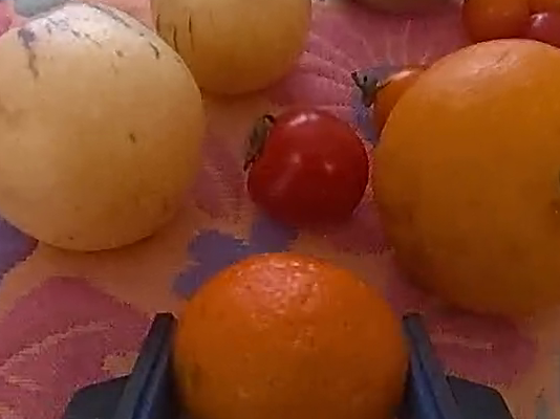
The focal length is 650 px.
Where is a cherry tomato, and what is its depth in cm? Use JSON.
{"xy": [310, 169], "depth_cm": 14.1}
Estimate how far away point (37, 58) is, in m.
0.118
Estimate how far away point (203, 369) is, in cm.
9.7
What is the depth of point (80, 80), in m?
0.116
